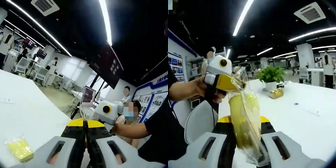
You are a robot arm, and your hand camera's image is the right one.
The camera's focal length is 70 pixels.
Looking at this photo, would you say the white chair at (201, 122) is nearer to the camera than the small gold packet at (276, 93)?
Yes.

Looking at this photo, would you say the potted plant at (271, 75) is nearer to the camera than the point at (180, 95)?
No.

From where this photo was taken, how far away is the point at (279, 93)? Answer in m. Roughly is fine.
0.72 m from the camera.

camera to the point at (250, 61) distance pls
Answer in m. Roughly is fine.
Depth: 5.38 m.

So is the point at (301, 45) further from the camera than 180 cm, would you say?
Yes.

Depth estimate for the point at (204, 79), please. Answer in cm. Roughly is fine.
14 cm.

